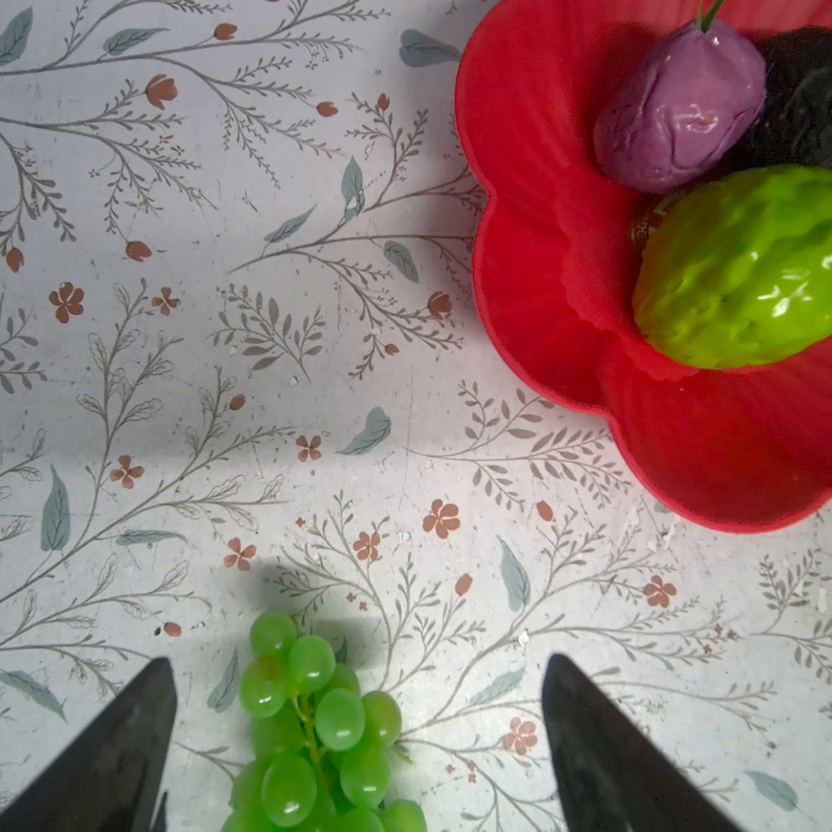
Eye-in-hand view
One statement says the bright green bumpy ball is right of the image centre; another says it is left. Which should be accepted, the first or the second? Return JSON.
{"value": "the first"}
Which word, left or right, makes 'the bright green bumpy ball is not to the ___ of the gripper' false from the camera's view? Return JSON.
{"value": "right"}
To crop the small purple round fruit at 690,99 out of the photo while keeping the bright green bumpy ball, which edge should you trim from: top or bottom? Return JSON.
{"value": "top"}
